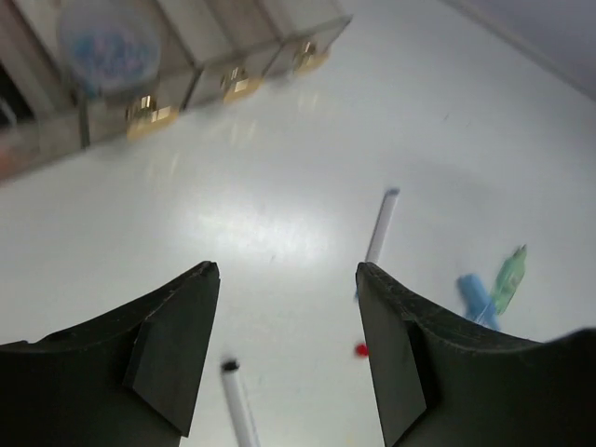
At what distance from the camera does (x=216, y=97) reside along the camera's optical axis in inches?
12.01

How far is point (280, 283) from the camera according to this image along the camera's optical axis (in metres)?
0.31

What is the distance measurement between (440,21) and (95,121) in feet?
1.56

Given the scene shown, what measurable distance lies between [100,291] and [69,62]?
14.2 cm

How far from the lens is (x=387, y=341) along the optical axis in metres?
0.10

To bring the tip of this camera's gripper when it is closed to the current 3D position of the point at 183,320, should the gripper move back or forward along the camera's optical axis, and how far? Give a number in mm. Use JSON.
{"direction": "back", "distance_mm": 43}

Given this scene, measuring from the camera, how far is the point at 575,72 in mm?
689

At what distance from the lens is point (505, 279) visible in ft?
1.43

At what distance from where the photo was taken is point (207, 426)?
0.844ft

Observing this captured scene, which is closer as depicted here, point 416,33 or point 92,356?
point 92,356

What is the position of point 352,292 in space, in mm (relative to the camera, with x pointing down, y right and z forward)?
(59, 48, 338)

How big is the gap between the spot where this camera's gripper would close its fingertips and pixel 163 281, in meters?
0.15

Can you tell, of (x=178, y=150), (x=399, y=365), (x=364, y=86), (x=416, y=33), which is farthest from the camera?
(x=416, y=33)

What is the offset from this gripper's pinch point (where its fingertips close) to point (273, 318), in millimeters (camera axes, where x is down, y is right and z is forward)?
(56, -16, 147)

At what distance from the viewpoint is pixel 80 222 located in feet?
0.80

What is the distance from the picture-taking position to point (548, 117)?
59.3 centimetres

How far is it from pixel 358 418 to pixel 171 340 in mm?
271

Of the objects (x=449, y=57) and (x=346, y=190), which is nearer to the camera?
(x=346, y=190)

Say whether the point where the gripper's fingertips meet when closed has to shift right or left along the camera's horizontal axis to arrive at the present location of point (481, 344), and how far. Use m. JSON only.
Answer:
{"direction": "right", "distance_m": 0.038}

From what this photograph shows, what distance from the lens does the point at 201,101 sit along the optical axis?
29.5cm

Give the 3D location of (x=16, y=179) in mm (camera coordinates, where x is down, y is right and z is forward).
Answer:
(-32, -183, 232)

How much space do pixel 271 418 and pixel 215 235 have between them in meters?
0.15

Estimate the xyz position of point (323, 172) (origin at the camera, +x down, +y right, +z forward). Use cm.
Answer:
(-5.4, 2.2, 35.1)

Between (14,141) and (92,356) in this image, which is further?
(14,141)

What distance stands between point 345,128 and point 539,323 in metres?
0.36

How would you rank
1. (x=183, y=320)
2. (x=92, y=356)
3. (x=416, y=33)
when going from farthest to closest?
(x=416, y=33) → (x=183, y=320) → (x=92, y=356)

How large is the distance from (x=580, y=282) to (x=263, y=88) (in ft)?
1.76
